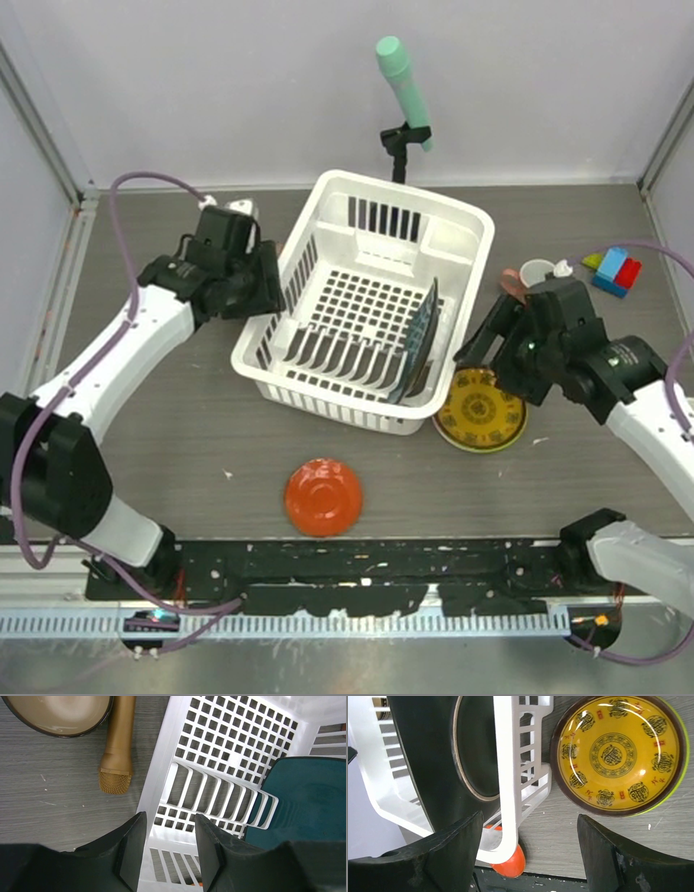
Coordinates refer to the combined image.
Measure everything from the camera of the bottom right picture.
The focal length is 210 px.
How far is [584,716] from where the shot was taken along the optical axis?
24.5 centimetres

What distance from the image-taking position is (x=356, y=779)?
71.0 cm

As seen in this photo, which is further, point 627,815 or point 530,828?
point 530,828

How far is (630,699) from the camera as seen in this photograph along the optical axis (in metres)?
0.21

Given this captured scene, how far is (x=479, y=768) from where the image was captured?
0.657 feet

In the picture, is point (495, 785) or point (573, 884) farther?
point (573, 884)

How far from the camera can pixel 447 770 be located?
0.17 m

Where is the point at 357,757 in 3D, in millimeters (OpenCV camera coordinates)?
(-274, -62, 359)

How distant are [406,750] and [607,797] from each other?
0.23 metres

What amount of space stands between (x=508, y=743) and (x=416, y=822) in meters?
0.21

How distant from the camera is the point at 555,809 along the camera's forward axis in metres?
0.34

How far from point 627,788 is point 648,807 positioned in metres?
0.03

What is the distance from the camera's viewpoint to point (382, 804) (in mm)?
363

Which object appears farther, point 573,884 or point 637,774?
point 573,884

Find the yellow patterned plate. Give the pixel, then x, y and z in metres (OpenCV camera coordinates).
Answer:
(618, 752), at (0.116, -0.049, 0.239)

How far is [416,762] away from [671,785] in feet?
0.80

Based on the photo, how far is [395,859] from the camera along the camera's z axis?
6.7cm

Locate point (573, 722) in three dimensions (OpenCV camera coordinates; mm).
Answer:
(66, -90, 254)
